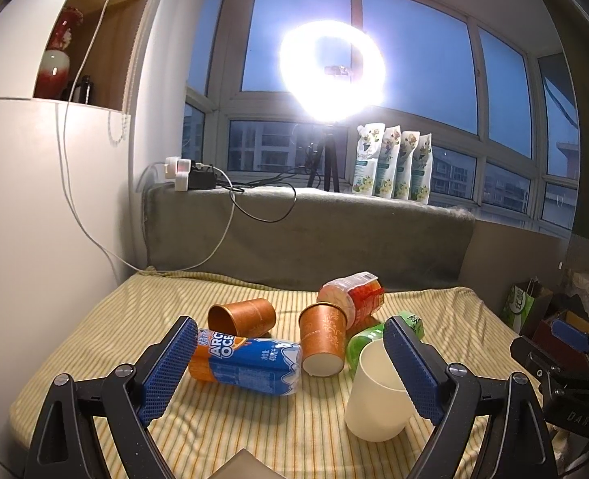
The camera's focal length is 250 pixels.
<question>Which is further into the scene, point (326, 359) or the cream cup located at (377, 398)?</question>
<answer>Farther: point (326, 359)</answer>
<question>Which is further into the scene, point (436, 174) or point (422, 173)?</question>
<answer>Farther: point (436, 174)</answer>
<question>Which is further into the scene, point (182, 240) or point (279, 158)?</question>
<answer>Farther: point (279, 158)</answer>
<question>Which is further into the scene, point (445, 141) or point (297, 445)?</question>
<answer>Farther: point (445, 141)</answer>
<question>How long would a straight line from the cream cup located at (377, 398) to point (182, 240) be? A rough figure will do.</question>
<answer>Straight line: 0.51 m.</answer>
